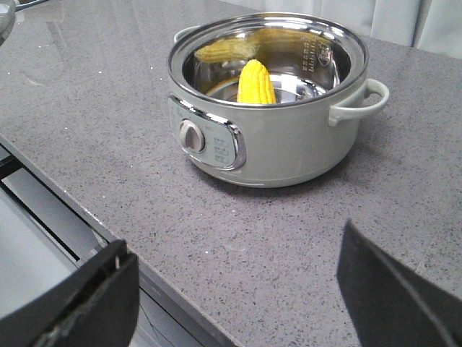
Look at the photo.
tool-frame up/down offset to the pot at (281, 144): Down: 0.04 metres.
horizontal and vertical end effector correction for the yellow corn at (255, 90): Right: 0.03 metres and up: 0.00 metres.
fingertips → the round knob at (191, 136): 0.30 metres.
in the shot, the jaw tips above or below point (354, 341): Above.
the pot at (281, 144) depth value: 0.37 metres.
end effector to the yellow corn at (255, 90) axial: 0.36 metres.
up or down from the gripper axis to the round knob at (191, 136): Down.
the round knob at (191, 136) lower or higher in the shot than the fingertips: Higher.
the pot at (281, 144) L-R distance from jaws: Right: 0.05 metres.
